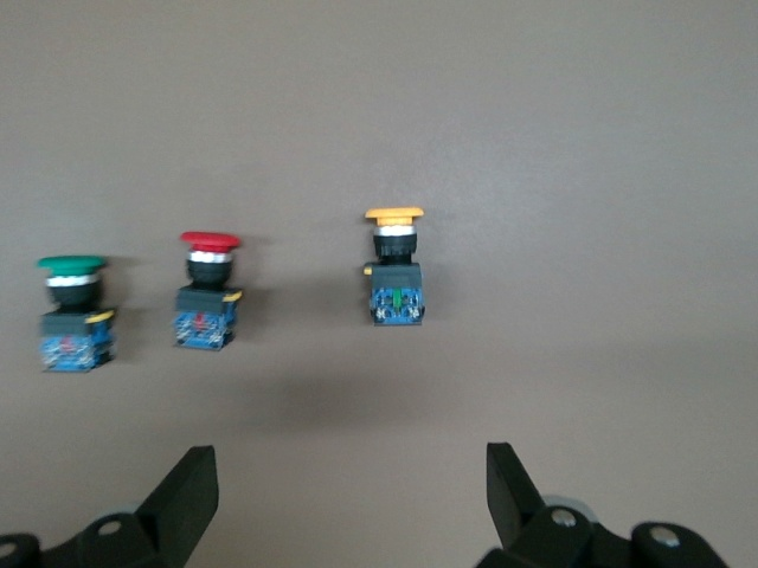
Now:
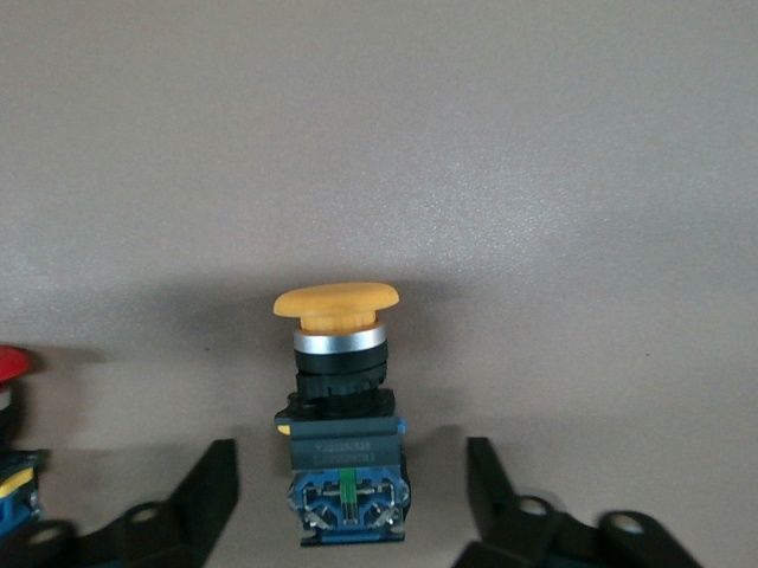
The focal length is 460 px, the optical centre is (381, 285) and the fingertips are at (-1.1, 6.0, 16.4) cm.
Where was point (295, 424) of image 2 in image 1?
[374, 267]
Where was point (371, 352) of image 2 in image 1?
[410, 236]
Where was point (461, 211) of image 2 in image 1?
[456, 175]
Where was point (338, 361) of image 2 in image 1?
[394, 239]
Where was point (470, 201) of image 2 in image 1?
[461, 170]
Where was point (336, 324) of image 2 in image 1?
[395, 222]
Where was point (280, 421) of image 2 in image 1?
[366, 267]
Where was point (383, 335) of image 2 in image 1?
[415, 229]
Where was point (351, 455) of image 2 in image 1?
[399, 282]
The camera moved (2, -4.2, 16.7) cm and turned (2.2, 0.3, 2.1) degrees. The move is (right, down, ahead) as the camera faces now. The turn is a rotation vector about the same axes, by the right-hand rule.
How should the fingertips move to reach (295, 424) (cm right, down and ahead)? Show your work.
Match in image 1: (374, 267)
Lens distortion: small
With the camera's turn undone = (374, 267) rotated by (-2.2, -0.3, -2.1) degrees = (371, 285)
Shift in y = 285 − 424 = -139 px
Pixels from centre = 285 − 285 = 0 px
Depth = (focal length × move down − pixels from centre × move ahead) / shift = (460 × (-4.2) − 0 × 16.7) / (-139) = (-1932 − 0) / (-139) = -1932 / (-139) = 13.9 cm
Right of the camera = (x − centre x) × depth / focal length = (295 − 381) × 13.9 / 460 = -2.6 cm
Down from the camera = (y − centre y) × depth / focal length = (424 − 285) × 13.9 / 460 = 4.2 cm
From the fingertips = (right, down, depth) − fingertips = (-2.6, 4.2, 13.9) − (-1.1, 6.0, 16.4) = (-1.5, -1.8, -2.5) cm
Between the fingers? no
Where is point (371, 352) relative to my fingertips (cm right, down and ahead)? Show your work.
Match in image 1: (410, 236)
Lens distortion: small
With the camera's turn undone = (410, 236) rotated by (-2.2, -0.3, -2.1) degrees = (406, 253)
Shift in y = 253 − 352 = -99 px
Pixels from centre = 253 − 285 = -32 px
Depth = (focal length × move down − pixels from centre × move ahead) / shift = (460 × (-4.2) − (-32) × 16.7) / (-99) = (-1932 − (-534.4)) / (-99) = -1397.6 / (-99) = 14.1 cm
Right of the camera = (x − centre x) × depth / focal length = (371 − 381) × 14.1 / 460 = -0.3 cm
Down from the camera = (y − centre y) × depth / focal length = (352 − 285) × 14.1 / 460 = 2.1 cm
From the fingertips = (right, down, depth) − fingertips = (-0.3, 2.1, 14.1) − (-1.1, 6.0, 16.4) = (0.8, -3.9, -2.3) cm
Between the fingers? no
